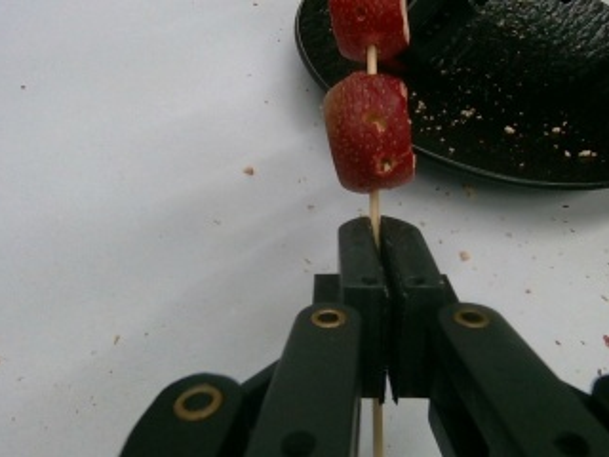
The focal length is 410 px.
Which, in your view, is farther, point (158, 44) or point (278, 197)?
point (158, 44)

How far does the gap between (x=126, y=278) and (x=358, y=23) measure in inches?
4.48

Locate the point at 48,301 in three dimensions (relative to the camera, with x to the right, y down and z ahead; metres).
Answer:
(-0.086, 0.025, 0.145)

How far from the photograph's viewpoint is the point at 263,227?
6.53 inches

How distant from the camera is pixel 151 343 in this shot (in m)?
0.14

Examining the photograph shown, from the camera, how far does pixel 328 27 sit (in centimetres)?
22.1

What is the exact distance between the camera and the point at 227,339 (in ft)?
0.46

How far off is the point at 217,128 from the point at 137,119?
0.123 feet

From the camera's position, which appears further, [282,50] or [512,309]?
[282,50]

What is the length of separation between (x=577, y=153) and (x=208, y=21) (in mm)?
214

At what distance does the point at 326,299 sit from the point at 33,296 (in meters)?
0.11

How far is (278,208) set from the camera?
17.2cm

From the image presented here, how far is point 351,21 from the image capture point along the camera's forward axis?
0.348 ft

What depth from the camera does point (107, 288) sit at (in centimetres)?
14.8

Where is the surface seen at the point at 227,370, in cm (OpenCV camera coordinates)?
(-2.4, 4.5, 13.3)

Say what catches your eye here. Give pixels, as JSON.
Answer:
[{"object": "thin wooden skewer", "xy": [372, 204]}]

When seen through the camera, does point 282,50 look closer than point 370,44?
No

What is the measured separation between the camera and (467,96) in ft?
0.68
